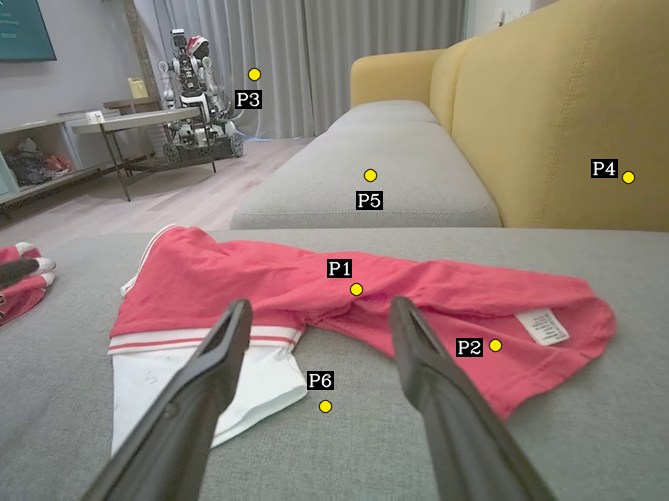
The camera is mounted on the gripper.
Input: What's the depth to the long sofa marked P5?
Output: 30.7 inches
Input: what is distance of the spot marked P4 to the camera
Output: 20.8 inches
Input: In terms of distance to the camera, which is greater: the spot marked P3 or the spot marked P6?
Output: The spot marked P3
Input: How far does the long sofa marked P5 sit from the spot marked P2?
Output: 23.2 inches
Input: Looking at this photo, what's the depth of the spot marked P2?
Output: 9.3 inches
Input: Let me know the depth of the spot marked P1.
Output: 10.5 inches
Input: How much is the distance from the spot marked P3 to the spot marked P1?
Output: 159.2 inches
